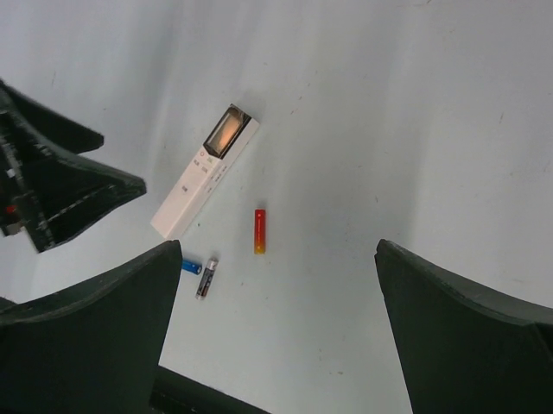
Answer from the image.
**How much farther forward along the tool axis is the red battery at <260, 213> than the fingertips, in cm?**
It's 12.2 centimetres.

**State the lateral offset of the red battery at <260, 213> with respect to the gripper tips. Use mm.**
18 millimetres to the left, approximately.

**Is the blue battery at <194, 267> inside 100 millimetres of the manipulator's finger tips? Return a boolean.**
False

